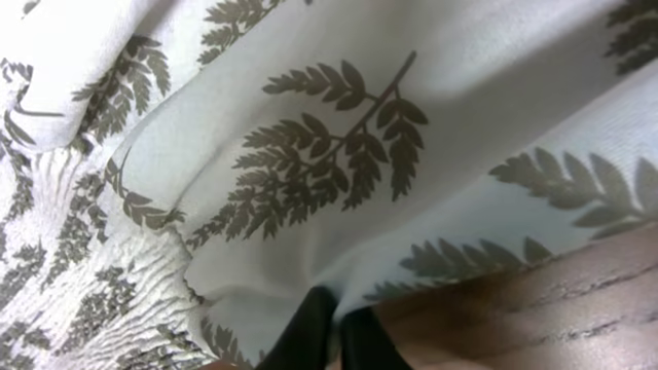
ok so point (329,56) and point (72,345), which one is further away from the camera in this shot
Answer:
The farther one is point (72,345).
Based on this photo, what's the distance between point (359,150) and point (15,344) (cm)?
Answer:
About 22.1 cm.
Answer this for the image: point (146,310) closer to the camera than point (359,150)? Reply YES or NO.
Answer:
NO
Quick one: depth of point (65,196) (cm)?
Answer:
About 14.4 cm from the camera.
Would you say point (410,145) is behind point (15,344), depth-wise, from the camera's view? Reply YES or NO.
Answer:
NO
